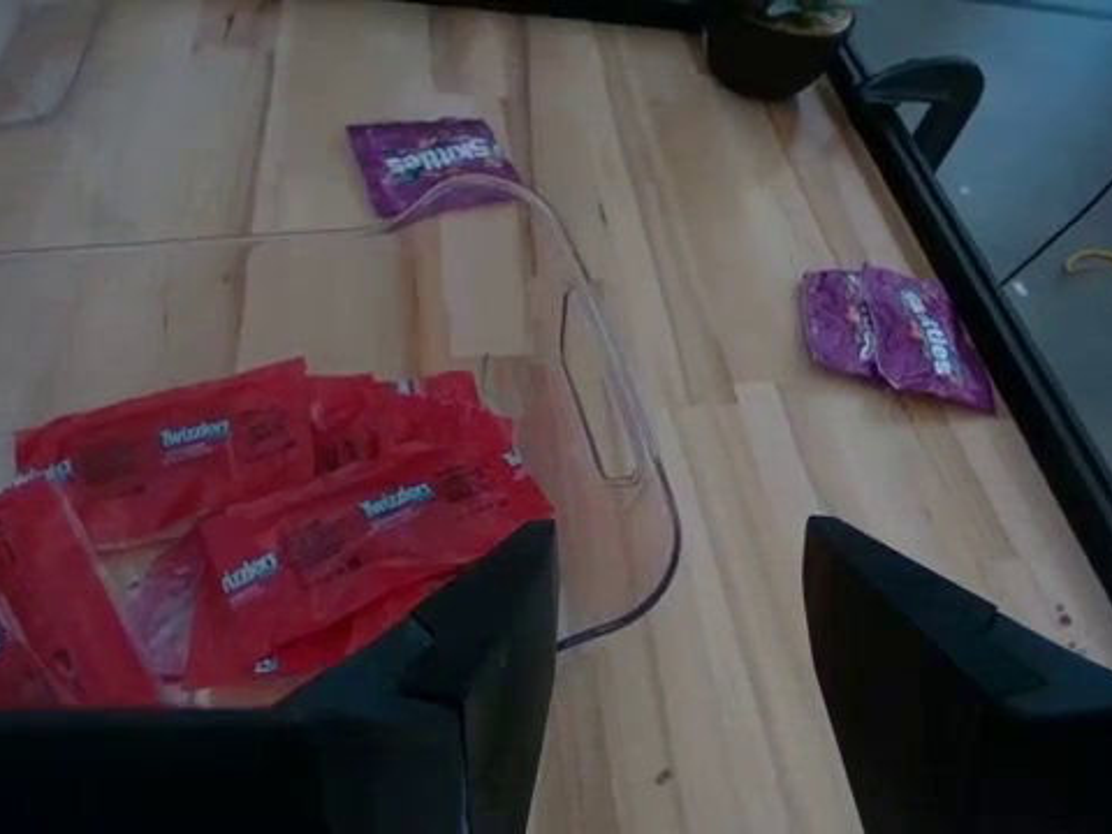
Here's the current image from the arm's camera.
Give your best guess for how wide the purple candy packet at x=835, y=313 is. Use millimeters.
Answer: ~36 mm
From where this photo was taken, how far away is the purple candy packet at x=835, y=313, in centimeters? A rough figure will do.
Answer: ~41 cm
